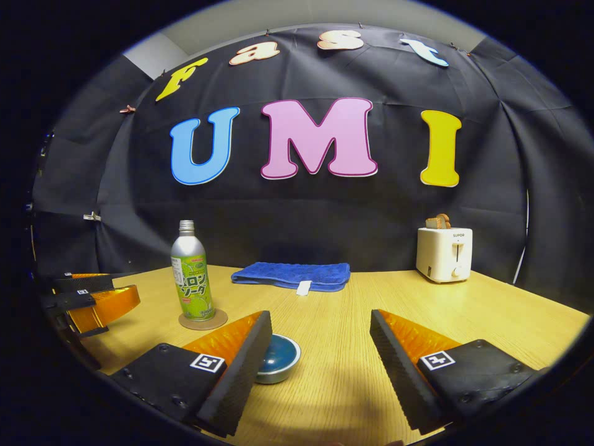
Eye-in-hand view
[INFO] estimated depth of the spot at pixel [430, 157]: 20 inches
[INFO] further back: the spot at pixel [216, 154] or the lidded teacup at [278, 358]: the spot at pixel [216, 154]
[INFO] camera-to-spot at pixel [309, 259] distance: 27 inches
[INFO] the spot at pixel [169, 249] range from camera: 31 inches
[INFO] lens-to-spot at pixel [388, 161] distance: 22 inches
